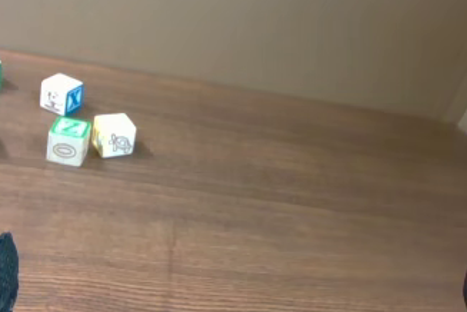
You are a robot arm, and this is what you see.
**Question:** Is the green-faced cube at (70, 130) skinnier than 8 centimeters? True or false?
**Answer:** True

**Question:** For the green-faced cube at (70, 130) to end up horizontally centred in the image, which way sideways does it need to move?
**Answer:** right

